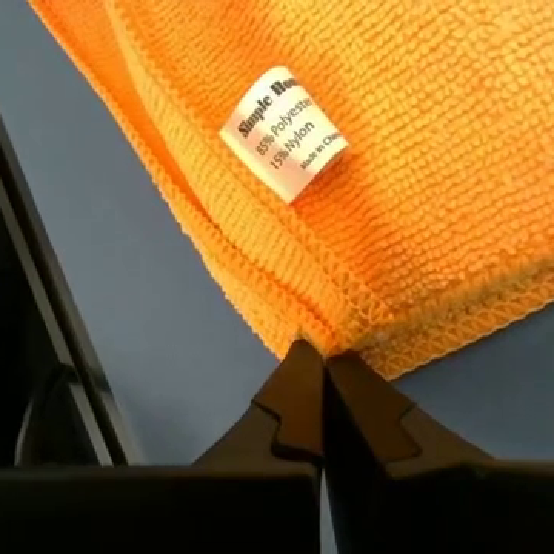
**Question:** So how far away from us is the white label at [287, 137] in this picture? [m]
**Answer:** approximately 0.106 m

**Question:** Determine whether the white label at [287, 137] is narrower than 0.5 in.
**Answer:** no

